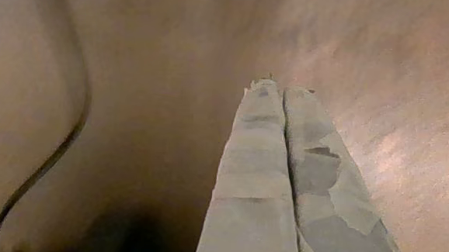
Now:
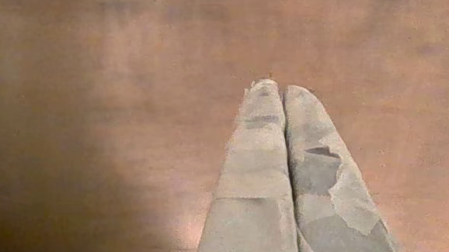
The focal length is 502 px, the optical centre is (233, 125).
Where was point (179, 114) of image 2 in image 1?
[350, 138]
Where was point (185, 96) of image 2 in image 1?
[358, 123]
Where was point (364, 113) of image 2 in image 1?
out of view
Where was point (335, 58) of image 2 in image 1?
out of view
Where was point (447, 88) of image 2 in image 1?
out of view
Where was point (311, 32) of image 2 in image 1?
out of view
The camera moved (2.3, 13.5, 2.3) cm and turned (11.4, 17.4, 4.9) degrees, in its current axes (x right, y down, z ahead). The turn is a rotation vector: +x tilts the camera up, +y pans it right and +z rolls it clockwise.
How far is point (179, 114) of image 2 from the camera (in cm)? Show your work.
Match in image 1: (350, 138)
Lens distortion: small
Corrected for the turn = (350, 138) rotated by (-11.4, -17.4, -4.9) degrees = (201, 235)
Disparity in y = 235 - 114 = 121 px
Pixels from centre = 235 - 125 = 110 px
Depth = (focal length * move down - pixels from centre * move ahead) / disparity = (502 * 13.5 - 110 * 2.3) / 121 = (6777 - 253) / 121 = 6524 / 121 = 53.9 cm
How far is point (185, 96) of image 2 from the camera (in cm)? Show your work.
Match in image 1: (358, 123)
Lens distortion: small
Corrected for the turn = (358, 123) rotated by (-11.4, -17.4, -4.9) degrees = (207, 219)
Disparity in y = 219 - 96 = 123 px
Pixels from centre = 219 - 125 = 94 px
Depth = (focal length * move down - pixels from centre * move ahead) / disparity = (502 * 13.5 - 94 * 2.3) / 123 = (6777 - 216.2) / 123 = 6560.8 / 123 = 53.3 cm
